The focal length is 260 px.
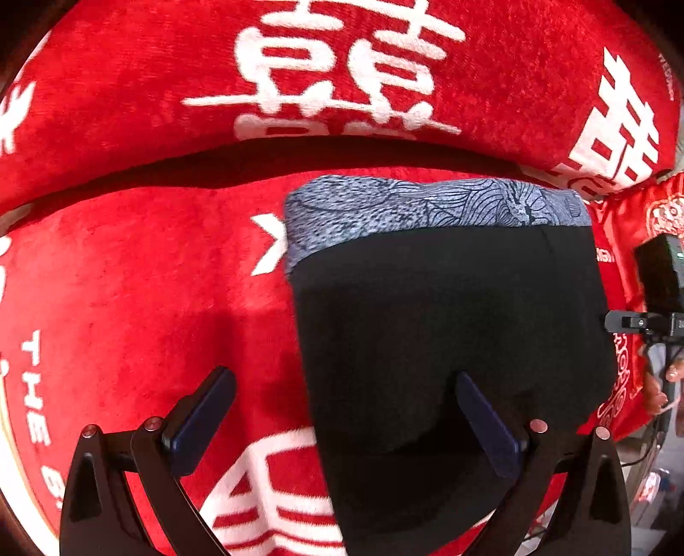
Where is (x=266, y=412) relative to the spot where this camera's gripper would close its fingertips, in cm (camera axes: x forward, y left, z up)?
(3.0, 5.3, -4.7)

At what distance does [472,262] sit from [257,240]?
146 millimetres

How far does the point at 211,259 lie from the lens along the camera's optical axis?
173 mm

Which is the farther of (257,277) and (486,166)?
(486,166)

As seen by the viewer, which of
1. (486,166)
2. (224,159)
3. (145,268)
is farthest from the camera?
(486,166)

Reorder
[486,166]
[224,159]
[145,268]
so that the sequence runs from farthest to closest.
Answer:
[486,166] > [224,159] > [145,268]

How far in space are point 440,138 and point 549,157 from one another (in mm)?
151

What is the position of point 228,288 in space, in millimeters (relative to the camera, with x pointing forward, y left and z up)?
(175, 82, 2)

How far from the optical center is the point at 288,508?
0.463 feet

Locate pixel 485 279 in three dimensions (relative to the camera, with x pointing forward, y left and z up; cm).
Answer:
(12.0, -7.1, 0.6)

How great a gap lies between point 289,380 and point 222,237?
115 mm

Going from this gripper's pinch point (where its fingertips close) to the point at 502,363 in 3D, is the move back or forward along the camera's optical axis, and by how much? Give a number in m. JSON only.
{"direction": "back", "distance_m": 0.021}

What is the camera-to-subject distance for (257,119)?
0.13 m

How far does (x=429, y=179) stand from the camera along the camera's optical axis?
8.32 inches

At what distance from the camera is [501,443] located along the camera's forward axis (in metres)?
0.06

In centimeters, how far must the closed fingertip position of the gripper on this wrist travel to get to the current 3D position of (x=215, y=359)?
9.0

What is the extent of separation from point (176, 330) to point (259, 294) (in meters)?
0.06

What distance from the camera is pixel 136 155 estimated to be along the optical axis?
120 mm

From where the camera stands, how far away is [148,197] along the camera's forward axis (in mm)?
157

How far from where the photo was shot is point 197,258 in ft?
0.55

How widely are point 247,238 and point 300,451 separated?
158 millimetres

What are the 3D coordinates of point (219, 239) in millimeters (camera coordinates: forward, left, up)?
(179, 93, 38)

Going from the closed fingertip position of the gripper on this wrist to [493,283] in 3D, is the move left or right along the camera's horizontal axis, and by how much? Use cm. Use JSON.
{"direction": "right", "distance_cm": 7.6}

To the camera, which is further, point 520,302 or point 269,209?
point 269,209

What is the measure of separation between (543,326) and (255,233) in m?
0.20

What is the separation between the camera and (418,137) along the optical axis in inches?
6.50

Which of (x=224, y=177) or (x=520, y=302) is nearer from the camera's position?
(x=520, y=302)
